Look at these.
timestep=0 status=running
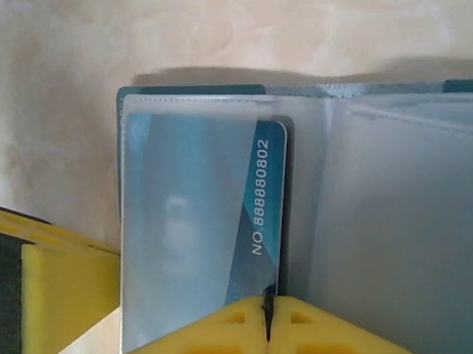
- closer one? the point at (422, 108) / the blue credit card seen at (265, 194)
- The point at (422, 108)
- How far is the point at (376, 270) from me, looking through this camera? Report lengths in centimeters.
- 7.9 centimetres
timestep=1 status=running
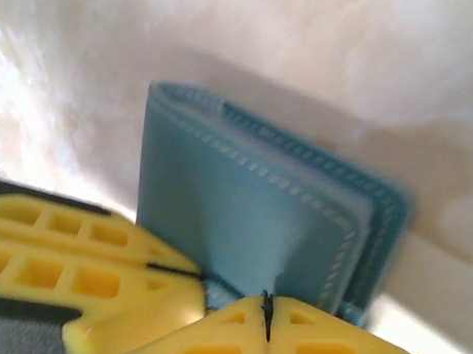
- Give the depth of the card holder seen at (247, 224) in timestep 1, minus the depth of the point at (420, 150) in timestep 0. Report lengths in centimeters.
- 2.8 centimetres
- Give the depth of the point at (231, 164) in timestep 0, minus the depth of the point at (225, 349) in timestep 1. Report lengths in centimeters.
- 2.6 centimetres
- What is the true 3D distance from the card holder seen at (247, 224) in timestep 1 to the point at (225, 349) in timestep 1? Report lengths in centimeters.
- 3.4 centimetres
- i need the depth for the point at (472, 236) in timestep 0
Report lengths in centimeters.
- 6.7 centimetres
